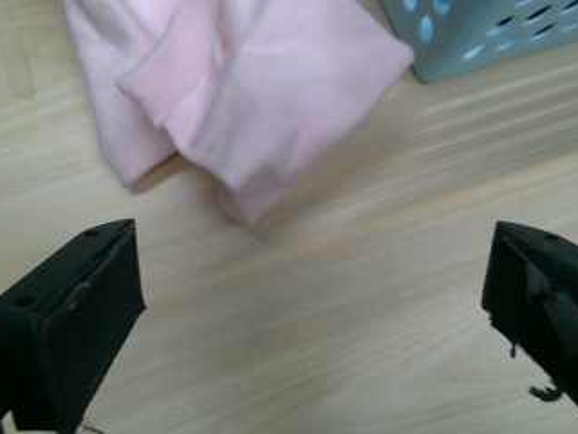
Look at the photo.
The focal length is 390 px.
Depth reading at the basket at (526,35)? In inches, please.

6.1 inches

What's the distance from my viewpoint to the spot at pixel (481,28)? In inches, please.

5.4 inches

depth from camera for the spot at pixel (316,140)
In inches, please.

4.9 inches

I want to know how far the spot at pixel (391,250) is from the camera. In inches, please.

6.2 inches

what depth is the spot at pixel (239,331) at
In inches, please.

5.8 inches

